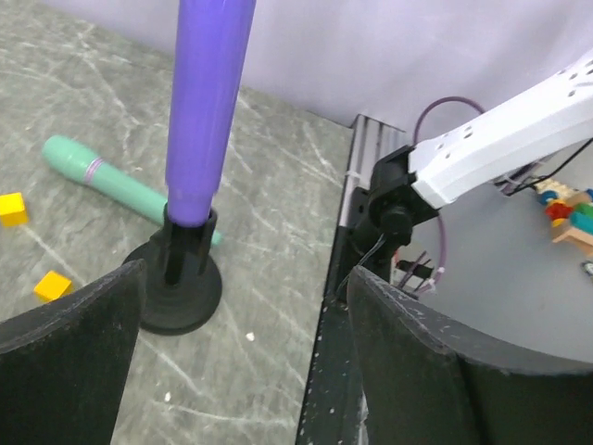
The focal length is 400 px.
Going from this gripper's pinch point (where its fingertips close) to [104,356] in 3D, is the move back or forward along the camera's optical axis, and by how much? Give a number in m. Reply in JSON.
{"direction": "back", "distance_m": 0.043}

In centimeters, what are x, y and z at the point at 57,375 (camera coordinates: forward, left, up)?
(8.1, 5.1, -3.3)

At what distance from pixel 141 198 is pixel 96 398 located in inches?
15.32

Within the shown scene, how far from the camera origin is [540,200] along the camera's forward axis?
78.1cm

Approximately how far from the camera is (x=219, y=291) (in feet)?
1.471

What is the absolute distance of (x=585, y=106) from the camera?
34.2 cm

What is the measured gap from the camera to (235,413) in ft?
1.283

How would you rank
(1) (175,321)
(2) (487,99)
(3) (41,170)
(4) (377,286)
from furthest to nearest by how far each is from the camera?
1. (2) (487,99)
2. (3) (41,170)
3. (1) (175,321)
4. (4) (377,286)

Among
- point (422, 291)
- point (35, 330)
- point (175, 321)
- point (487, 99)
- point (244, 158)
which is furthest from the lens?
point (487, 99)

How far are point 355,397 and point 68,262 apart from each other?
0.347m

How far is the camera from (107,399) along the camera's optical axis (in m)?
0.108

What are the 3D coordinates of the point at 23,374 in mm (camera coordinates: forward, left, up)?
(68, 50, -28)

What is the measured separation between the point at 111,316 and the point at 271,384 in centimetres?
34.2

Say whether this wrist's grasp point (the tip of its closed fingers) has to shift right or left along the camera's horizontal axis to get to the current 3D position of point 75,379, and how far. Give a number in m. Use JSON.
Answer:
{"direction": "left", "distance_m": 0.033}

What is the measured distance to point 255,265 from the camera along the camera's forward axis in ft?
1.624

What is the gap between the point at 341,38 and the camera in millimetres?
646

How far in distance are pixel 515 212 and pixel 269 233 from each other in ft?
1.552

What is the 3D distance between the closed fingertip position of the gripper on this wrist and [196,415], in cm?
29.5

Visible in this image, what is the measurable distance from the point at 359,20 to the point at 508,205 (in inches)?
16.26

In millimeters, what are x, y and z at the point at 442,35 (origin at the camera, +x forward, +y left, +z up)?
(617, -217, 279)

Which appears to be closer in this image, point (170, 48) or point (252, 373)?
point (252, 373)

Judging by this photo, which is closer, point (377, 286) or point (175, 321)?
point (377, 286)

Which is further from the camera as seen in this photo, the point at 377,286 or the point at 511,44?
the point at 511,44

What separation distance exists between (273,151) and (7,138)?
14.22 inches

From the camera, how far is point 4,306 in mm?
368

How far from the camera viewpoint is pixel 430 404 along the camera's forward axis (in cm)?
7.9

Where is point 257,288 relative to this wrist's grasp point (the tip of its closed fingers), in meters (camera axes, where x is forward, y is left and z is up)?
(0.330, 0.029, -0.061)
